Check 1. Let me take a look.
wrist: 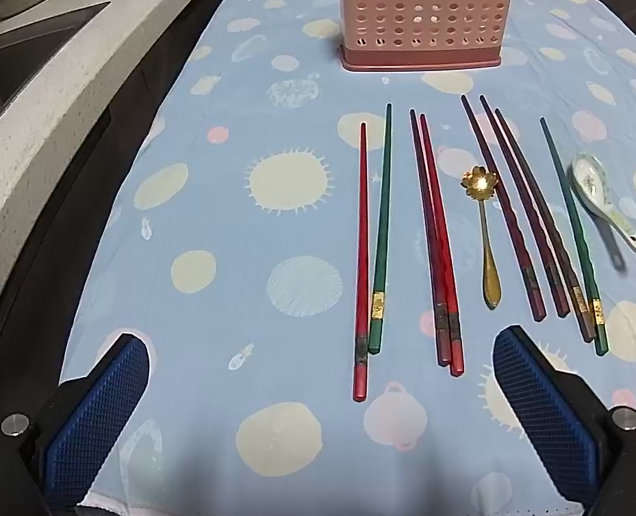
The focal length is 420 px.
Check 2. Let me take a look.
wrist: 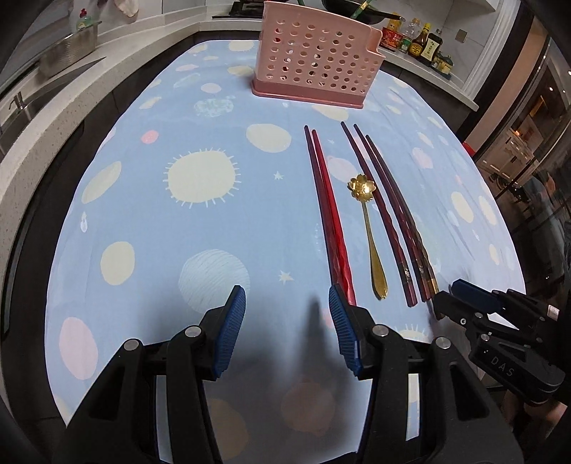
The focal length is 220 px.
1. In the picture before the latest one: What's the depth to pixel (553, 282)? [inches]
It's roughly 10 inches from the lens.
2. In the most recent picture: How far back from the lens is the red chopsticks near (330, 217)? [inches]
The camera is 7 inches from the red chopsticks near (330, 217).
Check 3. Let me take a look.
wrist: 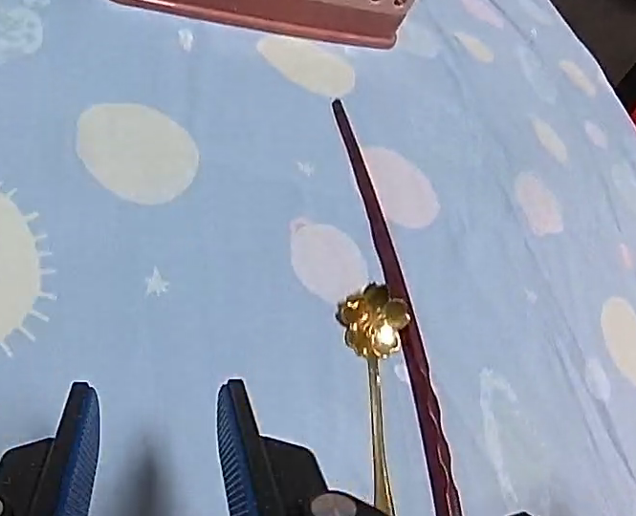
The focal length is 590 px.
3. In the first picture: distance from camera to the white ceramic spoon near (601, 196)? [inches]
Roughly 11 inches.
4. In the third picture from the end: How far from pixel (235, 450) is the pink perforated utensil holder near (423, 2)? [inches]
Best guess: 16 inches.
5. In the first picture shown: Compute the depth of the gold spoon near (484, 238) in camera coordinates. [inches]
The gold spoon near (484, 238) sits about 11 inches away.
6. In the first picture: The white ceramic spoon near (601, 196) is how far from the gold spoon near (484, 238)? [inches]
roughly 5 inches
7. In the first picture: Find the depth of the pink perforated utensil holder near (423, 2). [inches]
I'd say 14 inches.
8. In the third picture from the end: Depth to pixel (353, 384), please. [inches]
Close to 9 inches.
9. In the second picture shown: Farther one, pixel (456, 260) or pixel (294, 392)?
Pixel (456, 260), it's more distant.
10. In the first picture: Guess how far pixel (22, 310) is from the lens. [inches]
The camera is 11 inches from pixel (22, 310).
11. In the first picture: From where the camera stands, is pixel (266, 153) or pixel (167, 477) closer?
Looks like pixel (167, 477).
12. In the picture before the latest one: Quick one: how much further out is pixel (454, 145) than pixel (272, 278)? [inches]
Looks like 8 inches.
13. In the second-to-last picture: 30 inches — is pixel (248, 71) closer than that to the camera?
yes
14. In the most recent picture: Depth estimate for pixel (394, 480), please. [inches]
The depth is 8 inches.
